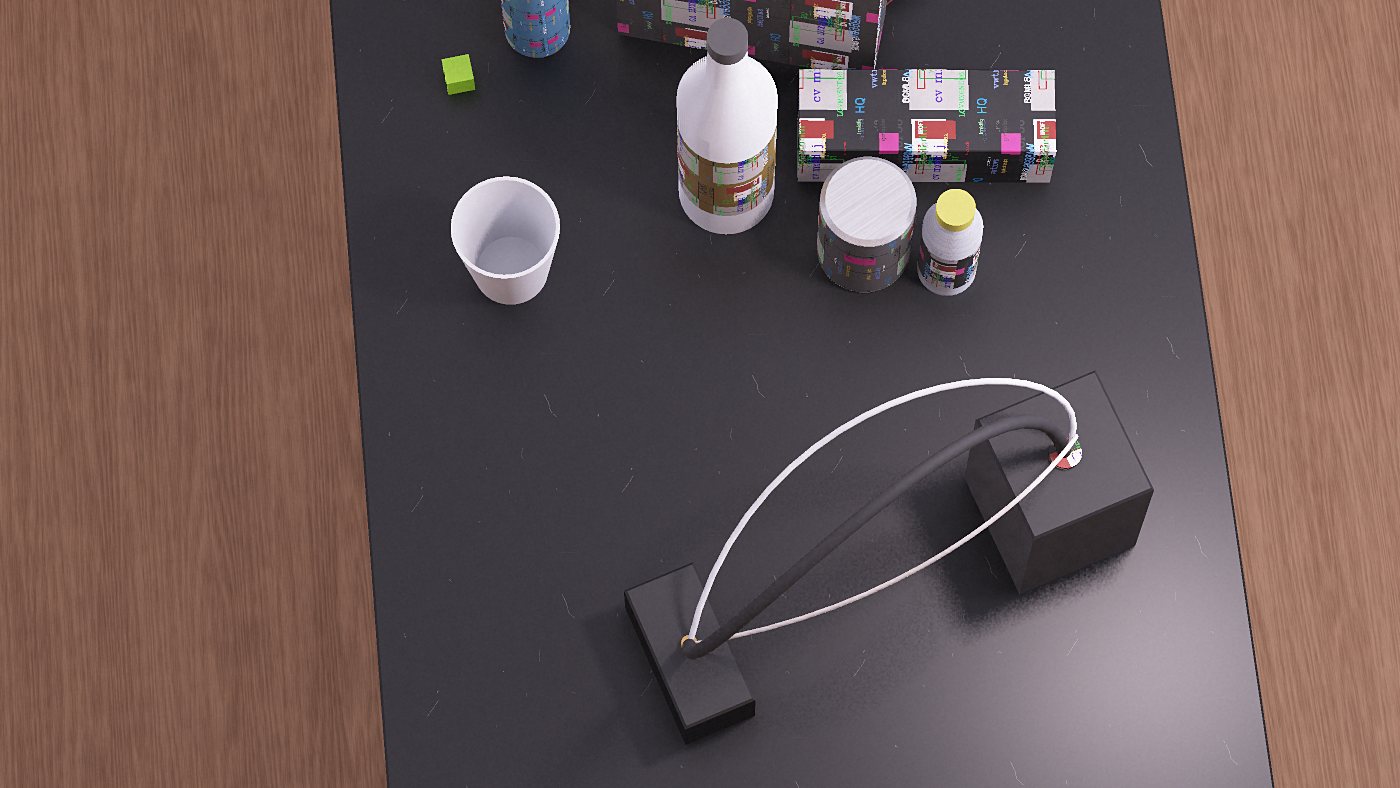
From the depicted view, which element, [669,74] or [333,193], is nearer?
[669,74]

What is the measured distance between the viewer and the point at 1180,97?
13.051ft

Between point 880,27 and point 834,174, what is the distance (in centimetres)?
16.7

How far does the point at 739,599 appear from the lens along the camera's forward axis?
10.311ft

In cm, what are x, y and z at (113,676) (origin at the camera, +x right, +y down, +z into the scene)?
(-54.4, 26.2, 379.5)

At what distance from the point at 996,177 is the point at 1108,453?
31.3 centimetres

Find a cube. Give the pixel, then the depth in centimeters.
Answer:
(458, 74), 326.0 centimeters

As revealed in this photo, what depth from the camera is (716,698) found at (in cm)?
306.5

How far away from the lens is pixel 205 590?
3.821m

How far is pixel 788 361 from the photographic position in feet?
10.515

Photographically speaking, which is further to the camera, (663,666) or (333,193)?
(333,193)

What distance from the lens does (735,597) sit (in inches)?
123.76

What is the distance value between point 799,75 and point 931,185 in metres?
0.141

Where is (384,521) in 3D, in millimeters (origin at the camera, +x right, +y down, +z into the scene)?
(-244, 99, 3164)

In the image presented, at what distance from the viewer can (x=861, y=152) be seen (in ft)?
10.479

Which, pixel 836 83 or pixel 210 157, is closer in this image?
pixel 836 83

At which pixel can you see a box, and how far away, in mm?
(929, 123), 3198 mm

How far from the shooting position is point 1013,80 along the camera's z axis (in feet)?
10.528

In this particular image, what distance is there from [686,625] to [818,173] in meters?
0.395
